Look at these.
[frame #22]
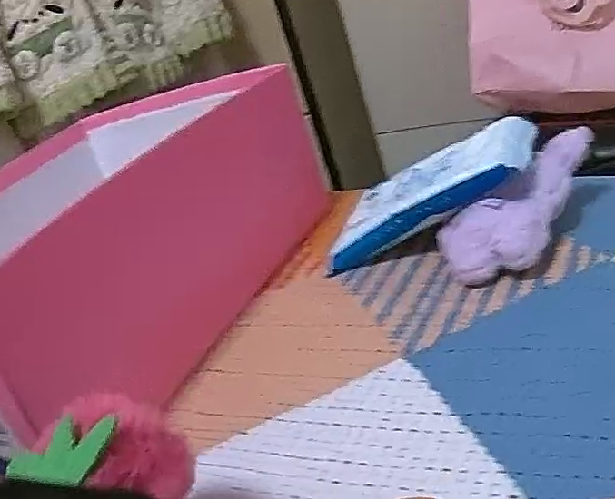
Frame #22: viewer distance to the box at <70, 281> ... 0.274 meters
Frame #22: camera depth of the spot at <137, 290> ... 0.309 meters
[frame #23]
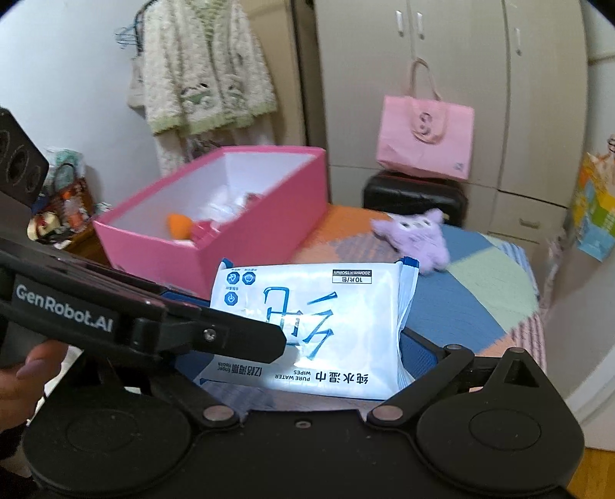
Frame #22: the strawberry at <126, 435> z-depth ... 0.173 meters
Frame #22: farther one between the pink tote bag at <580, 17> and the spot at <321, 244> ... The pink tote bag at <580, 17>
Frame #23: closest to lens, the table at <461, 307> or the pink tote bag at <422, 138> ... The table
